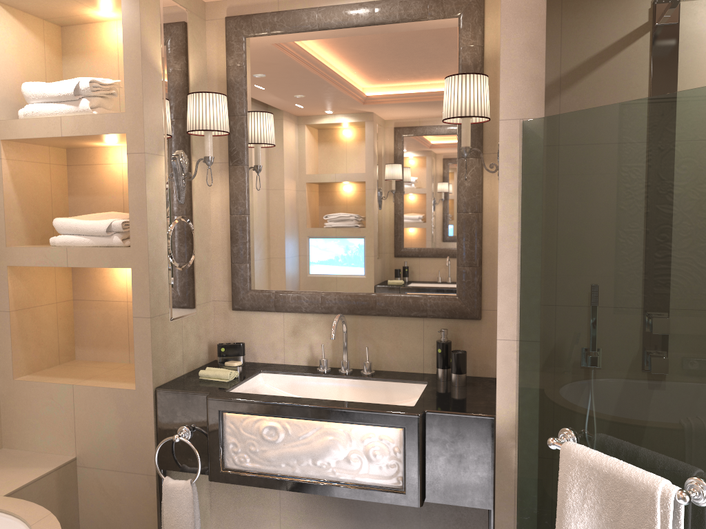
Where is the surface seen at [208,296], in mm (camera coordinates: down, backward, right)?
(148, -2828, -668)

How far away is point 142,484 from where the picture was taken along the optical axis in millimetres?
2467

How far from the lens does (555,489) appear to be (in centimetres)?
350

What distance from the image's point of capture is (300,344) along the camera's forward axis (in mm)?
2767

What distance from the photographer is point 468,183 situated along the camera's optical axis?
8.09ft

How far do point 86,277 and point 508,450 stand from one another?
2.11 metres

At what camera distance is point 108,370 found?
2744mm

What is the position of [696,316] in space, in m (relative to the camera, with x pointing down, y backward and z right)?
(0.32, -3.73, 2.09)

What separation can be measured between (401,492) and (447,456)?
0.67 ft

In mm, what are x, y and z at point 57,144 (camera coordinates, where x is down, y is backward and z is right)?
(-530, -2694, -1302)

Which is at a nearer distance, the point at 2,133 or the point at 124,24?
the point at 124,24

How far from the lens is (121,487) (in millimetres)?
2496

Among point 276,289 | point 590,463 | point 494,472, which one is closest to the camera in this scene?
point 590,463

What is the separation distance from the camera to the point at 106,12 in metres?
2.65

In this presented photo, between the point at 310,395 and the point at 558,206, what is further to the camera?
the point at 558,206

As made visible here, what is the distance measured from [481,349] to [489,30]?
129 centimetres

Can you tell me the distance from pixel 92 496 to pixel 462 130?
6.89 feet

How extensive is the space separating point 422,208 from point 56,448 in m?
1.84

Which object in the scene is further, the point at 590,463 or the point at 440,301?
the point at 440,301

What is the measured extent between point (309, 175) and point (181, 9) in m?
0.87

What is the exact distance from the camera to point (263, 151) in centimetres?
272

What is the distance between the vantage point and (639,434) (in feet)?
11.7

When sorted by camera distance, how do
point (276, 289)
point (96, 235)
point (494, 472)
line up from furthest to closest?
point (276, 289), point (96, 235), point (494, 472)
